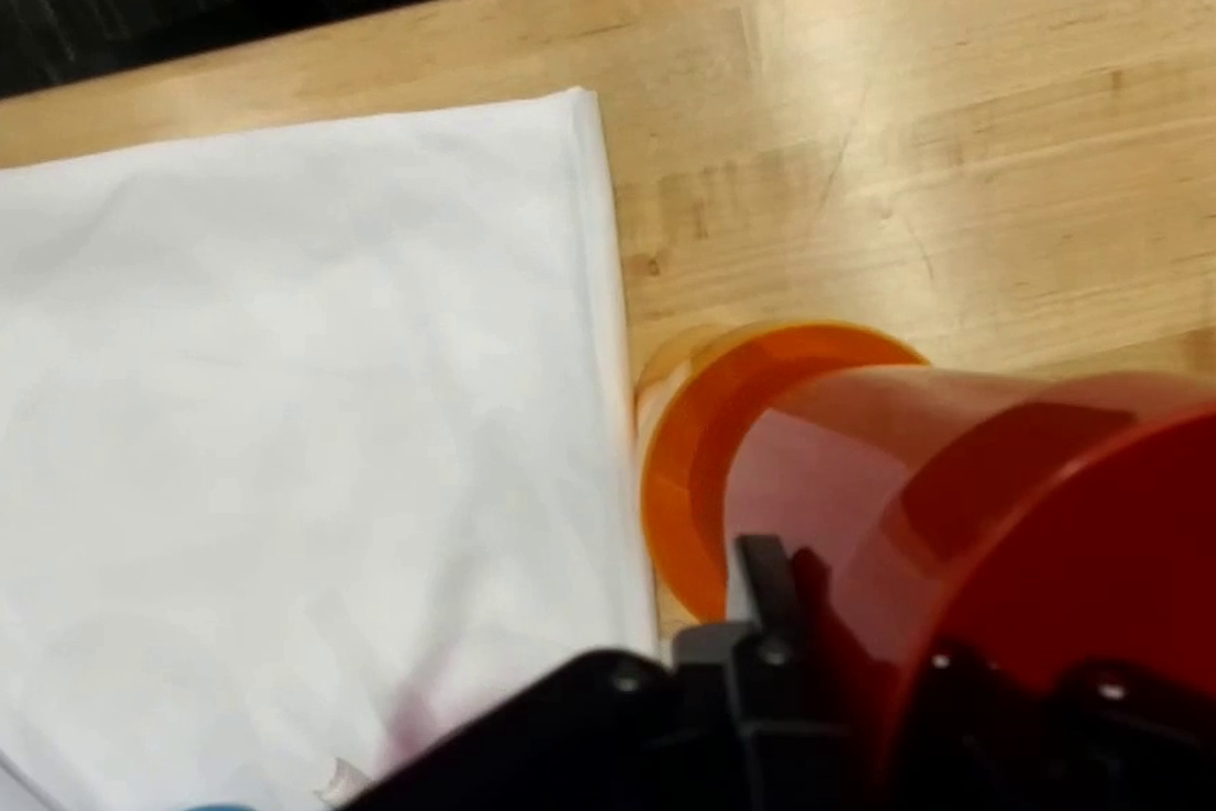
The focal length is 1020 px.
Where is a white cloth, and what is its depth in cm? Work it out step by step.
Location: (223, 443)
Edge pixels: (152, 146), (245, 802)
Apparent span = sqrt((245 - 152)^2 + (802 - 146)^2) = 663 px
True span: about 26.2 cm
Distance = focal length * true span / apparent span = 1020 * 26.2 / 663 = 40.3 cm
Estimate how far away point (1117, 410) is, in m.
0.125
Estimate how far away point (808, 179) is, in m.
0.391
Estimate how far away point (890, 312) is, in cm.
40.6
